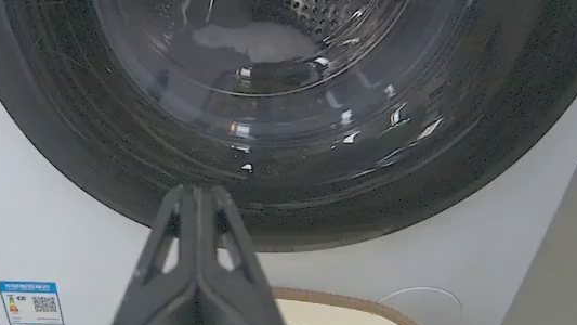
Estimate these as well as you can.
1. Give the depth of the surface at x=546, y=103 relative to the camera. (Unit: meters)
It's roughly 0.451 meters from the lens.
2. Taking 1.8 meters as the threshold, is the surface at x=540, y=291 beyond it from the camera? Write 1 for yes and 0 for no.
0
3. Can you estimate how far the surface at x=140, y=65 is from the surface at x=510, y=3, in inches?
It comes to 11.8 inches.
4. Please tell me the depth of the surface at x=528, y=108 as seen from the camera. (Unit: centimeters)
About 45.5 centimeters.
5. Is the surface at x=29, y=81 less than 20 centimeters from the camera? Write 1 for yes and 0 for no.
0
